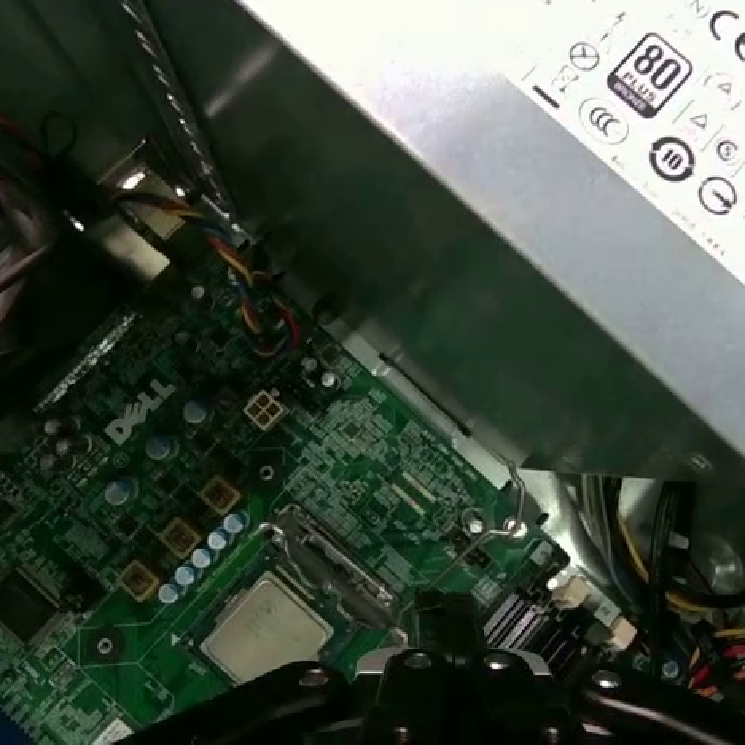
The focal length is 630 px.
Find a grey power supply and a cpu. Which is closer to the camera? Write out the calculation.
Grey power supply: at (535, 220), depth ≈ 8.6 cm
Cpu: at (261, 631), depth ≈ 20.2 cm
Depths: 8.6 < 20.2
Closer: grey power supply
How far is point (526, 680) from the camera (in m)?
0.104
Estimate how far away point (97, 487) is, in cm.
20.9
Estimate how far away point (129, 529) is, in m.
0.207
